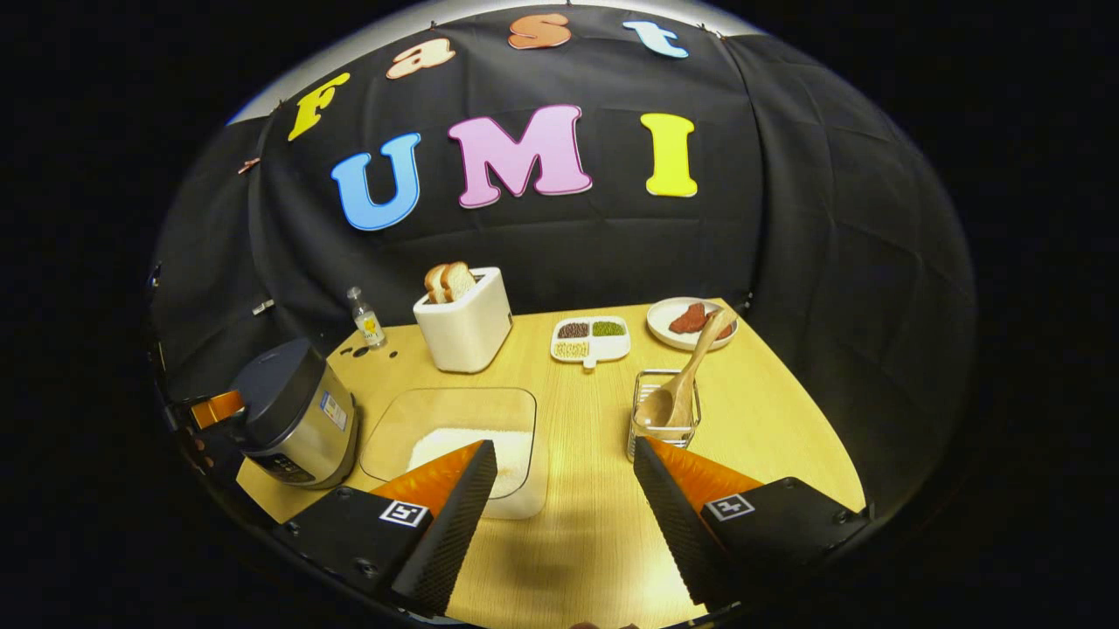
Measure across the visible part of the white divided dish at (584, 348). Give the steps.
Real span ≈ 17.3 cm
Edges: (550, 342), (630, 342)
Span in the image = 630 - 550 = 80 px
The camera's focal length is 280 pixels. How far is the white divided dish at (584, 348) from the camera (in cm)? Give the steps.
Distance from the camera = focal length × real span / span in the image = 280 × 17.3 / 80 = 60.5 cm
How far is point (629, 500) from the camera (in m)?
0.27
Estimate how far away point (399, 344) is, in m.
0.69
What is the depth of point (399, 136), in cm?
55.8
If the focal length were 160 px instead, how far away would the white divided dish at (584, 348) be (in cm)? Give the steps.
Distance from the camera = focal length × real span / span in the image = 160 × 17.3 / 80 = 34.6 cm
